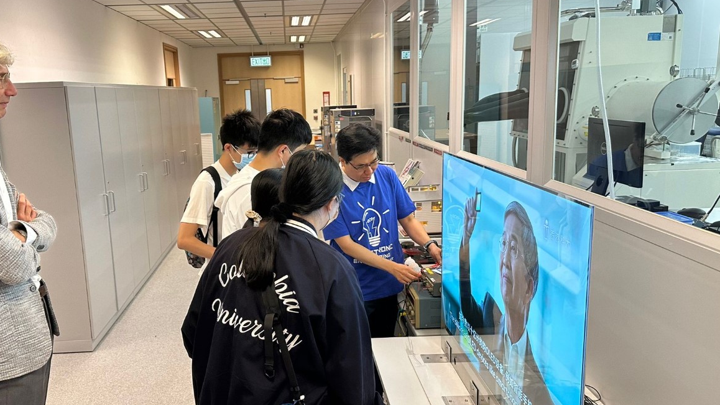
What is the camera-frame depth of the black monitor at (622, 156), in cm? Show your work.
Opposite edges: (598, 117), (599, 194)
Actual span across the line of sight ≈ 27.8 cm
Apparent span = √((599 - 598)² + (194 - 117)²) = 77 px
Focal length ≈ 540 px
Depth = focal length · actual span / apparent span = 540 · 27.8 / 77 = 195.0 cm
